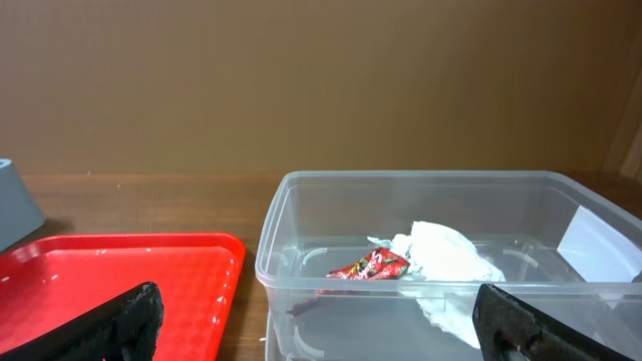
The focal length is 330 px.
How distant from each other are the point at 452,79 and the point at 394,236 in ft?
1.01

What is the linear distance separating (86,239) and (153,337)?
42.6 centimetres

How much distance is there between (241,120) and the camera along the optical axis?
597 mm

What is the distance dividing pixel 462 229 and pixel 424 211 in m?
0.05

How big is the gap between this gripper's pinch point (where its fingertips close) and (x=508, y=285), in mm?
181

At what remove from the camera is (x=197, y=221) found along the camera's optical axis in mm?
491

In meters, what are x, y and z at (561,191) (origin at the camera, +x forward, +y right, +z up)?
(0.353, 0.266, -0.012)

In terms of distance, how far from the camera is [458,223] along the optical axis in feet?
1.30

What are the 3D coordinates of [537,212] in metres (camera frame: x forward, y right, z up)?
(0.379, 0.258, -0.038)

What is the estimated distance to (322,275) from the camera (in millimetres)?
370

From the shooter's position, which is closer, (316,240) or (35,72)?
(316,240)

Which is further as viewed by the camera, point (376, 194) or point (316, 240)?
point (316, 240)

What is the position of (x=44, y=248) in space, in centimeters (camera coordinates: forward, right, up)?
(42.0, -35.6, -8.9)

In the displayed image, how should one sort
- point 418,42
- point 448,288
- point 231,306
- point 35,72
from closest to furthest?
point 448,288, point 231,306, point 418,42, point 35,72

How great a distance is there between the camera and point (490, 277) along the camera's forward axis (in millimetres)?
281

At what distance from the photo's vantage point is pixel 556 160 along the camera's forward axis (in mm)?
606

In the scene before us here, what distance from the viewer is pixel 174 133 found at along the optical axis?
613mm

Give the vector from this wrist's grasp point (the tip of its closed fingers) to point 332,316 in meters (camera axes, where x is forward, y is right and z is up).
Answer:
(0.148, 0.011, -0.067)

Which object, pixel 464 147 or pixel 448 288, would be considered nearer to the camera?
pixel 448 288

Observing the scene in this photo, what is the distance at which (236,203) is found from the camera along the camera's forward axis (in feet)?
1.76

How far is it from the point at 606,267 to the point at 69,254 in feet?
1.97

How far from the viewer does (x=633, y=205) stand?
498 mm

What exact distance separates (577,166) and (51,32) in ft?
3.17

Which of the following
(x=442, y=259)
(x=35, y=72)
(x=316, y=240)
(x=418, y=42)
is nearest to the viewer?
(x=442, y=259)

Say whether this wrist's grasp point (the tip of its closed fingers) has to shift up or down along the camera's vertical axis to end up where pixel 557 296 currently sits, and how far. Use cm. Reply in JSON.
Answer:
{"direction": "down", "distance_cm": 4.3}

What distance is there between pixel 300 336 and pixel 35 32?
65.5cm

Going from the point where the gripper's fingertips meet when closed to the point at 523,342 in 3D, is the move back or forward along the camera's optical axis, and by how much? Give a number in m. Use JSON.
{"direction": "back", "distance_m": 0.022}
